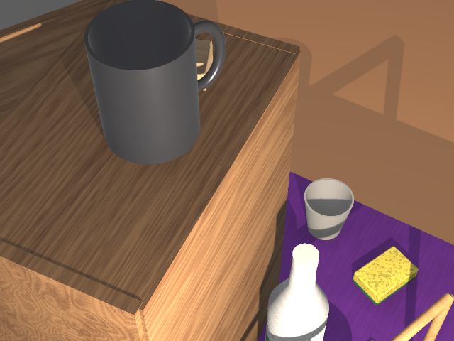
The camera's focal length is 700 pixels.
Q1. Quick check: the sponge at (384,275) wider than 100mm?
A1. nope

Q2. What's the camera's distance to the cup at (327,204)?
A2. ~1169mm

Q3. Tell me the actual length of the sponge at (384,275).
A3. ~89mm

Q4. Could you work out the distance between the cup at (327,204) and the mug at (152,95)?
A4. ~674mm

